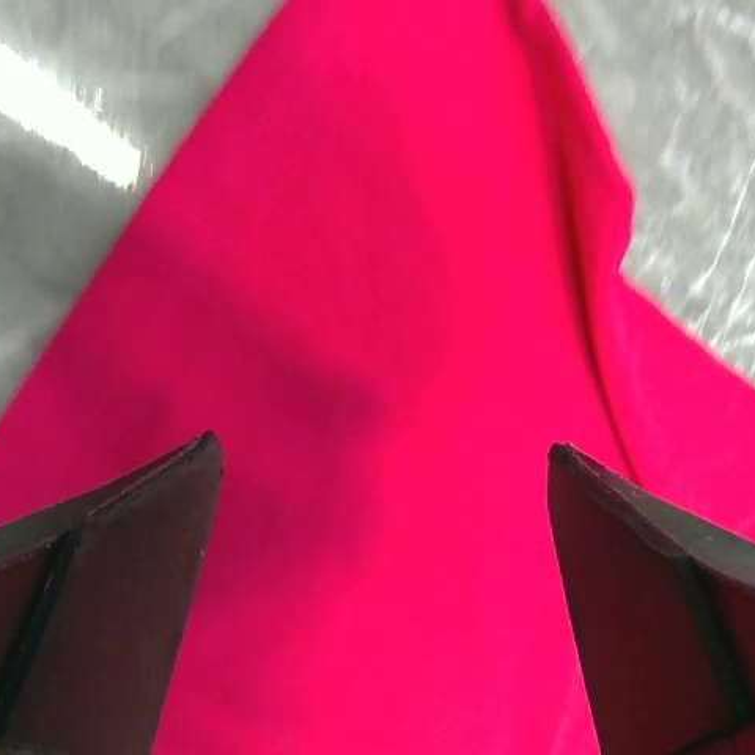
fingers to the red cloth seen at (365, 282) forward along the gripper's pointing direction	8.3 centimetres
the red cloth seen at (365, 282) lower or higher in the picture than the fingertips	higher
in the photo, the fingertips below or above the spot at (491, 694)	above
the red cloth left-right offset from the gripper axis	1.0 centimetres to the left
